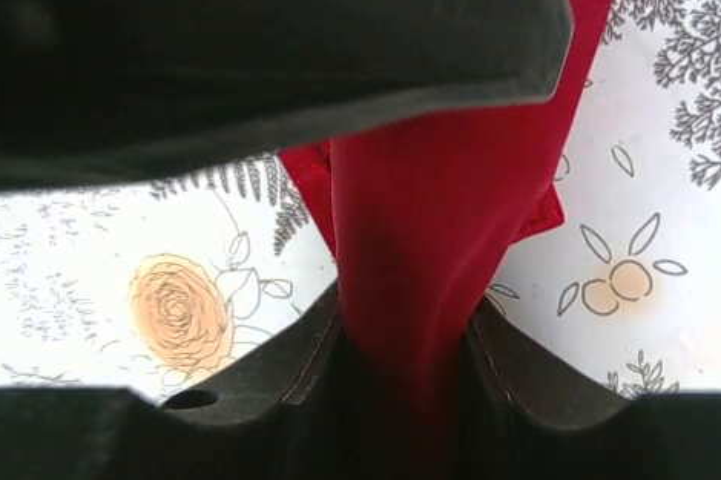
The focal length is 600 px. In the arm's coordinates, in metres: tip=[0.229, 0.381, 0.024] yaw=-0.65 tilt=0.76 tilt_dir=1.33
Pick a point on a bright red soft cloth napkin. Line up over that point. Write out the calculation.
Bright red soft cloth napkin: at (434, 192)
Going straight down, the gripper lands at: (416, 279)
Offset right in the image ≈ 0.021 m
Offset up in the image ≈ 0.031 m
Image right, in the arm's axes = (cos(yaw), sin(yaw)) = (cos(-0.65), sin(-0.65)) = (0.796, -0.605)
Image up, in the arm's axes = (-sin(yaw), cos(yaw)) = (0.605, 0.796)
Move = offset right · image right + offset up · image up = 0.021 · (0.796, -0.605) + 0.031 · (0.605, 0.796) = (0.035, 0.012) m
New position = tip + move = (0.229, 0.381) + (0.035, 0.012) = (0.264, 0.393) m
Distance to move = √(0.035² + 0.012²) = 0.037 m
Lined up already (within 0.02 m)? 0.037 ≥ 0.02, so no
